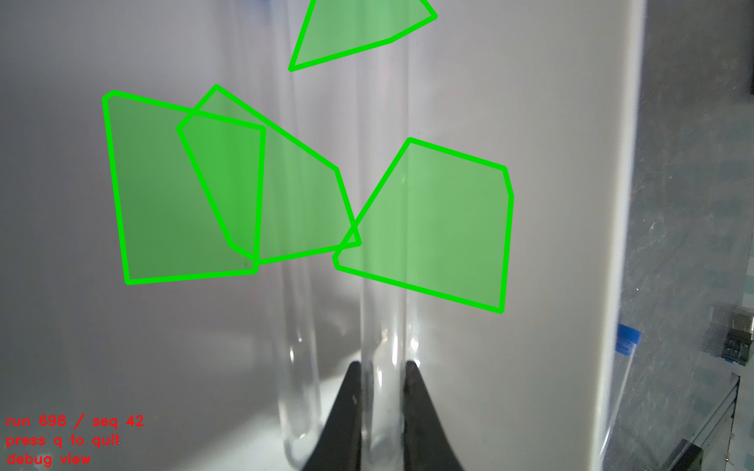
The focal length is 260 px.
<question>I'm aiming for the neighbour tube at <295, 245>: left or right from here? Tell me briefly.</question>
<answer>From what I can see, left.</answer>
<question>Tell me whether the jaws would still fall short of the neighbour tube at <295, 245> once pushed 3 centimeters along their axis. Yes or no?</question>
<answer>no</answer>
